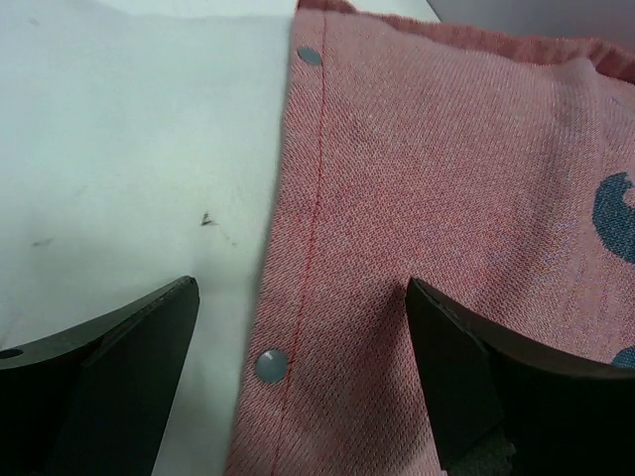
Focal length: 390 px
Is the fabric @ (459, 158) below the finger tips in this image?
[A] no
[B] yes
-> [A]
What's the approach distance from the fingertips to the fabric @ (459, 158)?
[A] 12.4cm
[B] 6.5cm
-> [B]
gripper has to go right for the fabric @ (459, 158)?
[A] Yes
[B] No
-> [A]
